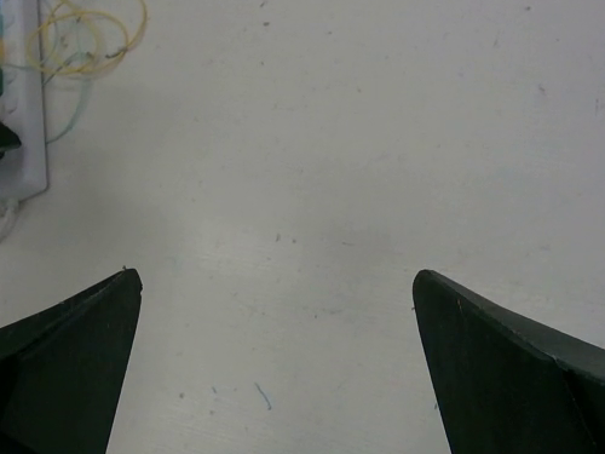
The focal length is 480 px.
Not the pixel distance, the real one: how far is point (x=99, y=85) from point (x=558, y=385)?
22.1 inches

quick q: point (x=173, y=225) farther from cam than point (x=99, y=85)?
no

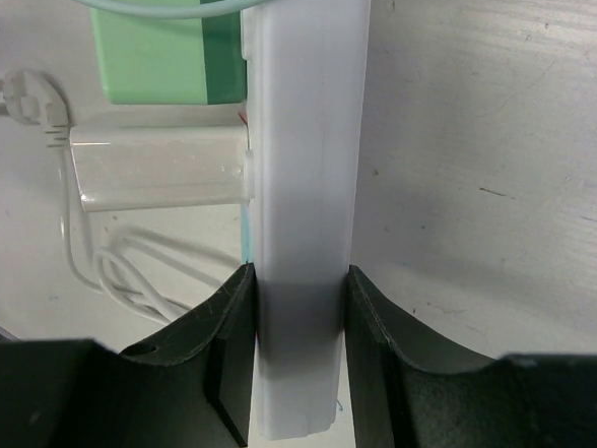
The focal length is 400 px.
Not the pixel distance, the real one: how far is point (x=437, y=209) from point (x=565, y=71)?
2.6 inches

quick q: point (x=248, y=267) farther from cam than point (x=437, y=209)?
no

